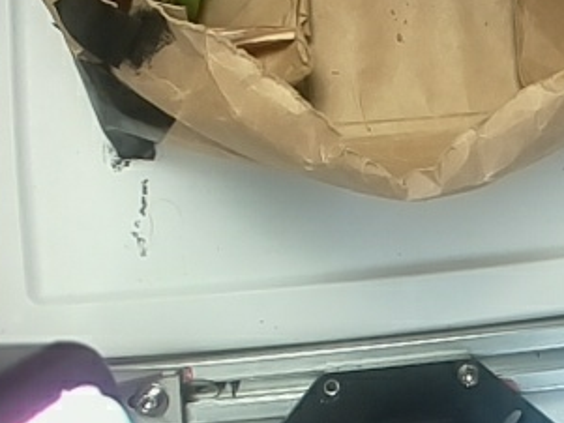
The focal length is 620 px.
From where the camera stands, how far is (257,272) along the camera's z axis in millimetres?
293

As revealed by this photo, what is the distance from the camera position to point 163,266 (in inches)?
11.75

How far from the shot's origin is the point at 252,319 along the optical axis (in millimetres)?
293

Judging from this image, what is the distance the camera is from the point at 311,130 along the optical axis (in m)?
0.167

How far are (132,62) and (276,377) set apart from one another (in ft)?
0.560

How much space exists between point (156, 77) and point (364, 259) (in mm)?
147

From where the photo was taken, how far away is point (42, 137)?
306 mm

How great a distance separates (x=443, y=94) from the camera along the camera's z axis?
28.8cm

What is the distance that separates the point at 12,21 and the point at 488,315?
10.72 inches

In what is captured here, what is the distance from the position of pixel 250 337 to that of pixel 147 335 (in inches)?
1.91

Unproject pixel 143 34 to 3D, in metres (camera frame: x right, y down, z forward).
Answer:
(-0.039, -0.049, 0.171)

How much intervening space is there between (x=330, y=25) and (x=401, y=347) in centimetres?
15.6

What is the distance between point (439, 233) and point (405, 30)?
0.324 ft

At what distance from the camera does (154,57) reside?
0.569 ft

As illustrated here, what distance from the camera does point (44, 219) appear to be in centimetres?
30.5

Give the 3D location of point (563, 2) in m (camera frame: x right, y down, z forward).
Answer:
(0.134, -0.100, 0.278)

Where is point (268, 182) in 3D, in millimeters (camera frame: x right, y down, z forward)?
(-6, -14, 293)

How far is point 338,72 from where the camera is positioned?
29.1 centimetres
